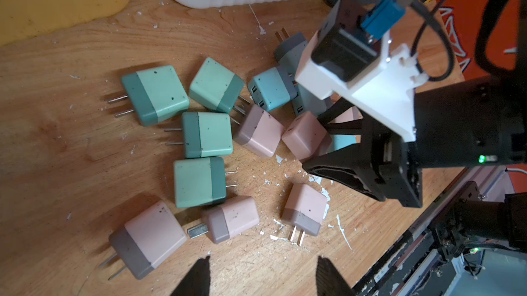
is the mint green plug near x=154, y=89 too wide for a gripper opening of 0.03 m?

Yes.

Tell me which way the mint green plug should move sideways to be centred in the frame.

Right.

